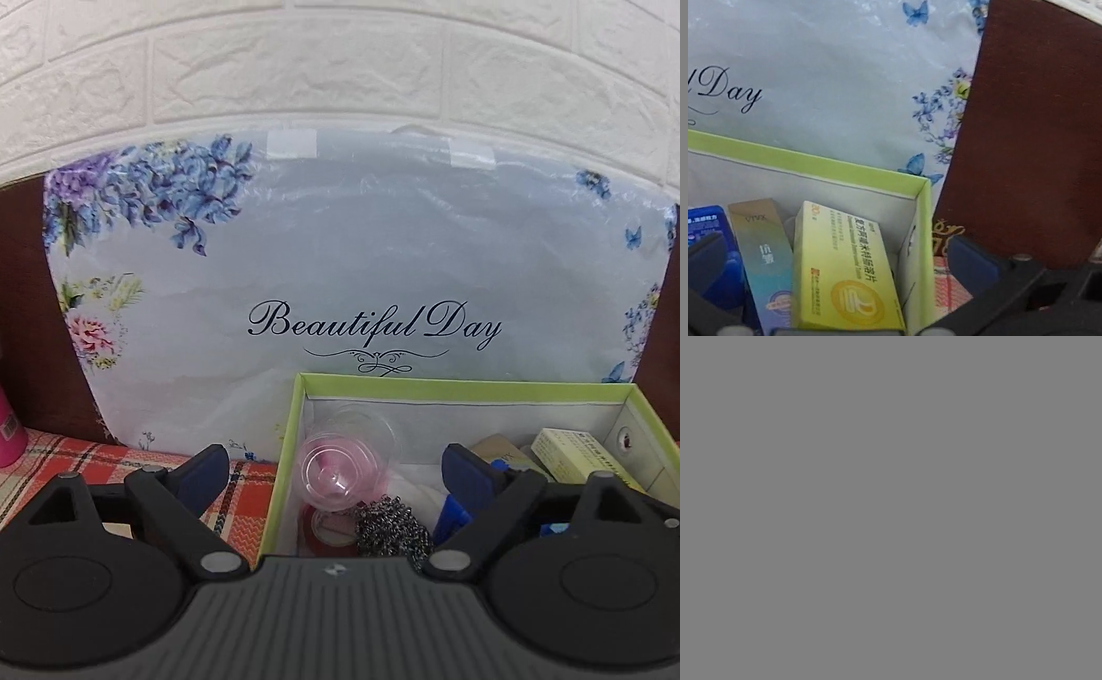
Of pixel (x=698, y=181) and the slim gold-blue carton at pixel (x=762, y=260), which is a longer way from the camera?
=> Pixel (x=698, y=181).
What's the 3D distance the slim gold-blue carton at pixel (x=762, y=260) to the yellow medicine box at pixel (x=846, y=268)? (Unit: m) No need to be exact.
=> Approx. 0.06 m.
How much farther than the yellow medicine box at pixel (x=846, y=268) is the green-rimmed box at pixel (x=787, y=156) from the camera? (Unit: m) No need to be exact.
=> Approx. 0.04 m.
